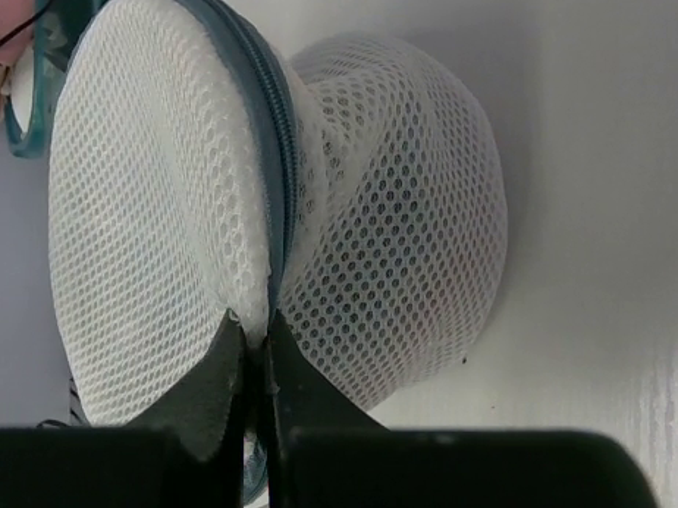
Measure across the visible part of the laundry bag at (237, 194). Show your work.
True size ≈ 17.0 cm
Edges: (51, 207), (500, 178)
Size in pixels = √((500 - 51)² + (207 - 178)²) = 450 px
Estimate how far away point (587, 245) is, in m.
0.183
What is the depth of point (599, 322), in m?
0.180
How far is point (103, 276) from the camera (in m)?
0.213
